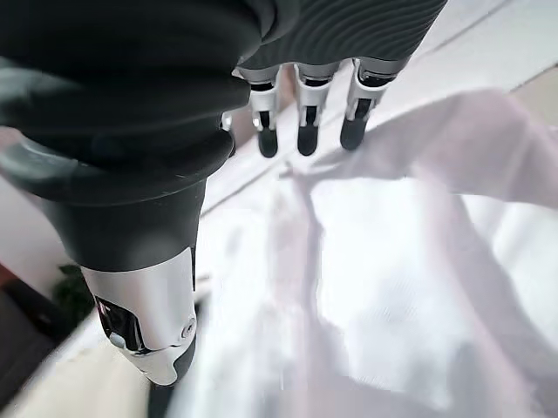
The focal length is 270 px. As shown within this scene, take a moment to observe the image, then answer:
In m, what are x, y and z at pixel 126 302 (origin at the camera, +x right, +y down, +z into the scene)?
(-0.034, 0.020, 0.068)

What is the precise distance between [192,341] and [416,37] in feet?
0.407

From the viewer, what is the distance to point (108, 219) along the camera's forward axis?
0.055 m

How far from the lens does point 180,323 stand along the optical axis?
3.06 inches

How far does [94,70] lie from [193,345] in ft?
0.250

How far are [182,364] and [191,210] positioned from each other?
0.050 meters

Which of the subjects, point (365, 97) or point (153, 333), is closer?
point (153, 333)

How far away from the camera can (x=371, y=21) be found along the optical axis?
87mm

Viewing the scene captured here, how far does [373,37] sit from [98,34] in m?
0.090

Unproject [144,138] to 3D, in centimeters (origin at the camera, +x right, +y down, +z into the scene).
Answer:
(-2.2, -1.5, 4.9)

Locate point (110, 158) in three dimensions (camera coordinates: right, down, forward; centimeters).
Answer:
(-2.7, -1.1, 4.8)

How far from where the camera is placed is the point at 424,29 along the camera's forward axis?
0.090 meters

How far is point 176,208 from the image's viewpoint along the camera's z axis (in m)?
0.062

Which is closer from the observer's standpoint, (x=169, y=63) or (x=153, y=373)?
(x=169, y=63)

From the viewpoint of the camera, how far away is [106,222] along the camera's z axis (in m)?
0.056

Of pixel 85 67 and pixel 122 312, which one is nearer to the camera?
pixel 85 67

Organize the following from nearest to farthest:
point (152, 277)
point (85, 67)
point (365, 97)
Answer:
point (85, 67)
point (152, 277)
point (365, 97)

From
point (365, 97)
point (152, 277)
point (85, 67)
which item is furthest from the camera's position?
point (365, 97)

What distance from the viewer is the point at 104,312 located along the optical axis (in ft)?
0.240

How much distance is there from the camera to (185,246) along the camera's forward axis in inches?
2.76

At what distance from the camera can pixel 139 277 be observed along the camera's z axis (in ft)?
0.216
